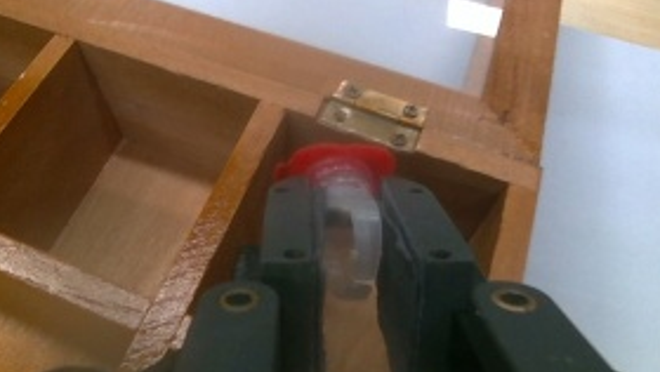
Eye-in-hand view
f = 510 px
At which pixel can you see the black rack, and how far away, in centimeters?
I can't find the black rack in this picture.
Depth reading at the point at (319, 140)?
13cm
What depth would a depth sensor at the camera report for the point at (215, 130)?
15cm
So how far away from us is the brass hinge in this picture?
13cm
